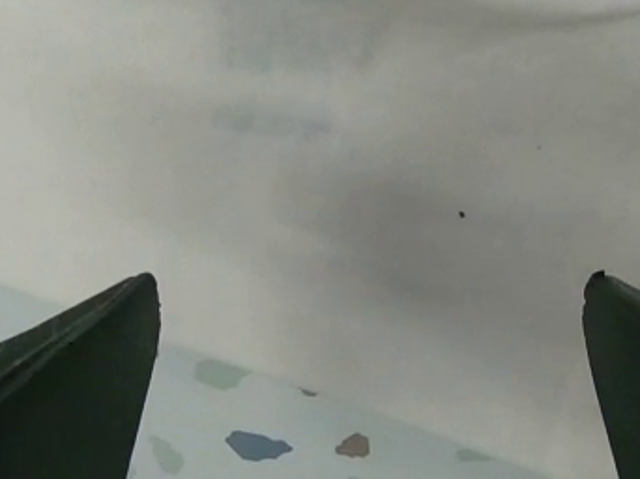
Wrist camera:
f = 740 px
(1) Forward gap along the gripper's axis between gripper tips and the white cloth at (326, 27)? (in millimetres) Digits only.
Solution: 60
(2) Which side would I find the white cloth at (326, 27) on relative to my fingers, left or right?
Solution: left
